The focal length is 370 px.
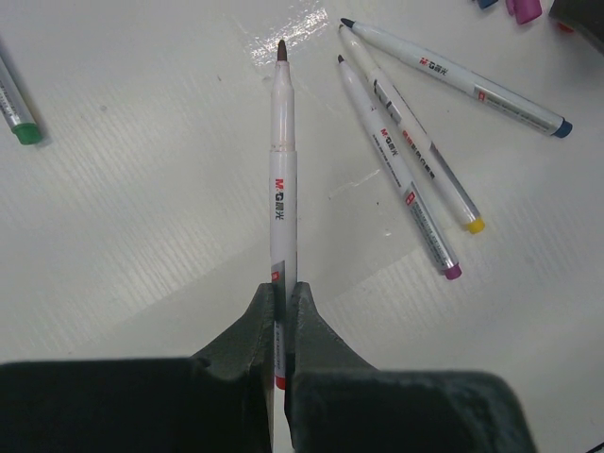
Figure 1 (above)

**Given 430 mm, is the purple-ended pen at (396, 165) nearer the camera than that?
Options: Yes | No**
Yes

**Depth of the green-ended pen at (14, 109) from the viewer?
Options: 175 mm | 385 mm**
175 mm

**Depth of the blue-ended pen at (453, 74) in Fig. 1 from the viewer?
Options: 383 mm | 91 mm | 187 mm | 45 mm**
187 mm

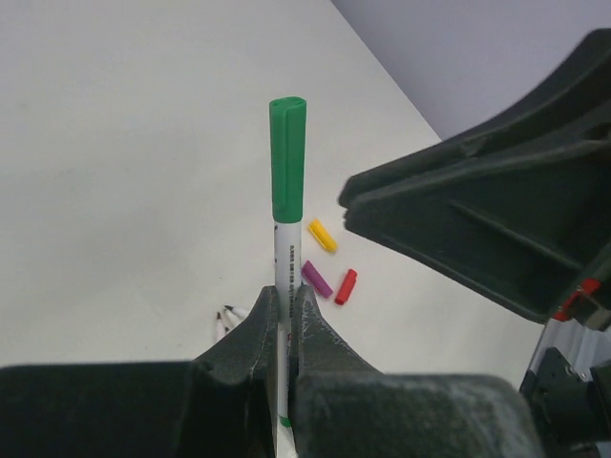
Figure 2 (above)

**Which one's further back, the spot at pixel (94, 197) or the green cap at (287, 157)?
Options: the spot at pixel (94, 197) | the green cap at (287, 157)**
the spot at pixel (94, 197)

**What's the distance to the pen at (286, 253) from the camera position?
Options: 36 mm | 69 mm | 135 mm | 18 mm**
135 mm

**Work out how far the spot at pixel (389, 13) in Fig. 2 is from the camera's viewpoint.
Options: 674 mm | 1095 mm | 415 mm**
674 mm

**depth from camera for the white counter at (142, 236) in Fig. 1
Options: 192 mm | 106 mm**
192 mm

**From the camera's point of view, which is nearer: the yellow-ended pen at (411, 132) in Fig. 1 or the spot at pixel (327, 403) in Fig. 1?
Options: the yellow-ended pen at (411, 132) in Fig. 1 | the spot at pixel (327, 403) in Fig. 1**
the spot at pixel (327, 403) in Fig. 1

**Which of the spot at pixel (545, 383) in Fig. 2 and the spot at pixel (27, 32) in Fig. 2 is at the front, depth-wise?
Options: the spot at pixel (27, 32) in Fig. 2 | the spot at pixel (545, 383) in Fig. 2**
the spot at pixel (27, 32) in Fig. 2

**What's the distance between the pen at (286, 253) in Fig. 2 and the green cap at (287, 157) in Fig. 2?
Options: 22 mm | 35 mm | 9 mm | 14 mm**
35 mm

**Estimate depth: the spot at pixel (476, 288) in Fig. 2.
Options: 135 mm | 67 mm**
135 mm

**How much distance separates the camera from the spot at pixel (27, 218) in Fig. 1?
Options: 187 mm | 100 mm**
187 mm

